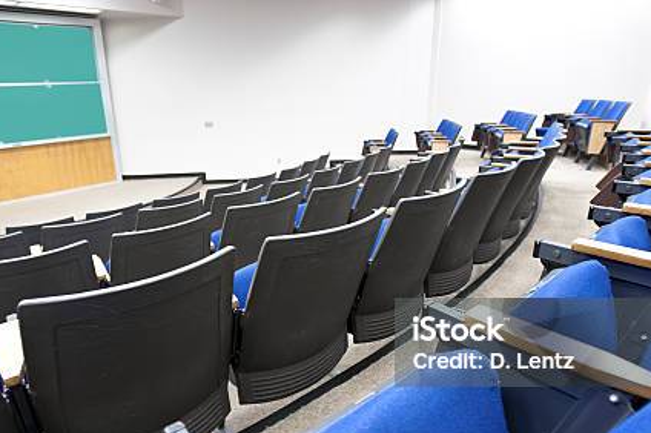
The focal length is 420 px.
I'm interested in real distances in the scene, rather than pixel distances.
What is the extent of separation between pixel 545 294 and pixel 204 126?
29.9ft

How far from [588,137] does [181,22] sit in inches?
304

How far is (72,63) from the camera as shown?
787 centimetres

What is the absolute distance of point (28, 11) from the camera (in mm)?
7122

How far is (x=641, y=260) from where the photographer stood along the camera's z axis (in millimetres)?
1249

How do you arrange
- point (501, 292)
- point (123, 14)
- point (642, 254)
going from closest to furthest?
1. point (642, 254)
2. point (501, 292)
3. point (123, 14)

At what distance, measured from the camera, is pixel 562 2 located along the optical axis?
28.5 ft

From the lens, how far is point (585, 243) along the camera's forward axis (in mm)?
1321

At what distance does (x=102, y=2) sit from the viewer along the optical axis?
23.9ft

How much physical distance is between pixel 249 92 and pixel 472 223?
797 cm

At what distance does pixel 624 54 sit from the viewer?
8.36 m

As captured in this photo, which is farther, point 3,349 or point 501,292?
point 501,292

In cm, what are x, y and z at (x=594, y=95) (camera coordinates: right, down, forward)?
(540, -240, 873)

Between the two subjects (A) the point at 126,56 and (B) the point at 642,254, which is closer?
(B) the point at 642,254

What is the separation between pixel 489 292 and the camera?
2651 mm

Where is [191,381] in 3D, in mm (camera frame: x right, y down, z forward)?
(-394, 484, 1175)

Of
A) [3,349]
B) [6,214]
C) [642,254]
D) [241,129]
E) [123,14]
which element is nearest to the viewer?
[3,349]

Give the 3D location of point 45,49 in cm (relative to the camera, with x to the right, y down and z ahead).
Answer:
(-505, -298, 744)

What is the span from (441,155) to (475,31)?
6.79 meters

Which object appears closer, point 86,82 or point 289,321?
point 289,321

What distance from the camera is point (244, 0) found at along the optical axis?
8.77 m

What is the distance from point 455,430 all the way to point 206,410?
0.90 meters

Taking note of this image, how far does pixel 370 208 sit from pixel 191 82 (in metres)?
7.10
